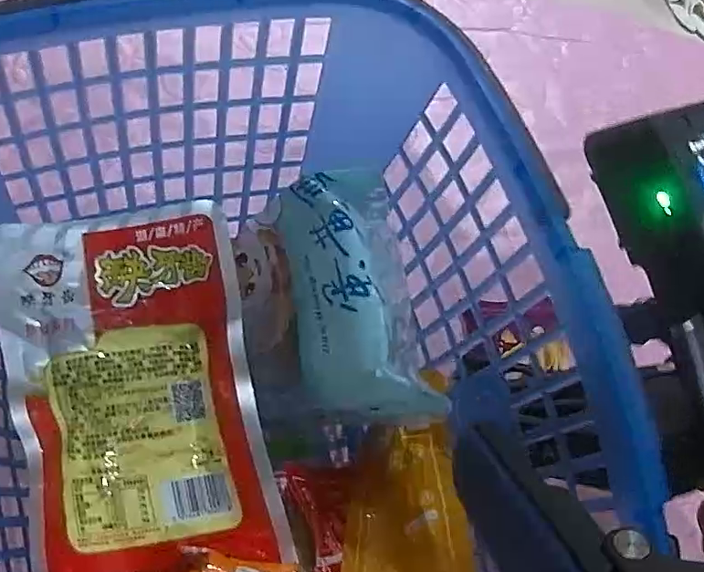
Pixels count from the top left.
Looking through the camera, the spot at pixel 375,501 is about 18 cm away.
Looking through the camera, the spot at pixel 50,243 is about 17 cm away.
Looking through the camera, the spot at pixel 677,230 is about 12 cm away.
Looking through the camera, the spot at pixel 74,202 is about 17 cm away.
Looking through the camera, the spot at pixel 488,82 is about 15 cm away.
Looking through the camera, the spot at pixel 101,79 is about 14 cm away.
